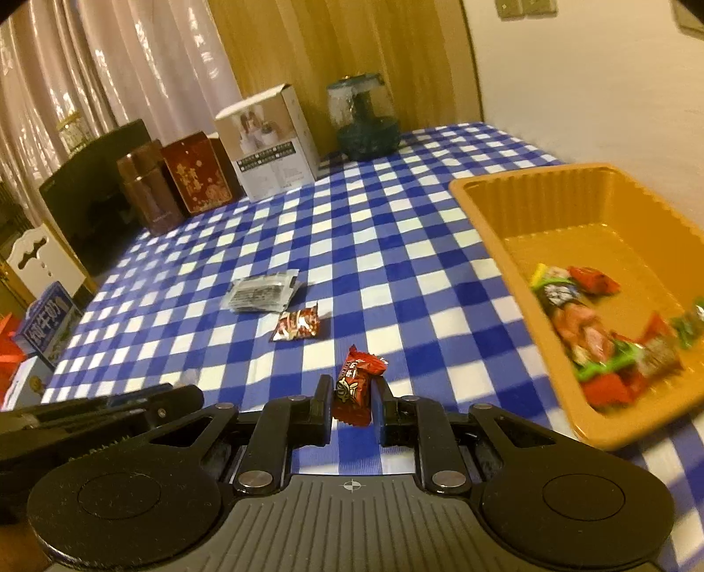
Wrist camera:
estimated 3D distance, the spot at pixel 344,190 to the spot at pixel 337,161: 160 mm.
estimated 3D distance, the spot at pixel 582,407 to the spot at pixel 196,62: 1691 mm.
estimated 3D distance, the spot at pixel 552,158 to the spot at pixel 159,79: 1597 mm.
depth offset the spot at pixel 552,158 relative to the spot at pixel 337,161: -201 mm.
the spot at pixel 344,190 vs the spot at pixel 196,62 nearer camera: The spot at pixel 344,190.
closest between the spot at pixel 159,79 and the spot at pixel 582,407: The spot at pixel 582,407.
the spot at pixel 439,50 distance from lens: 560 mm.
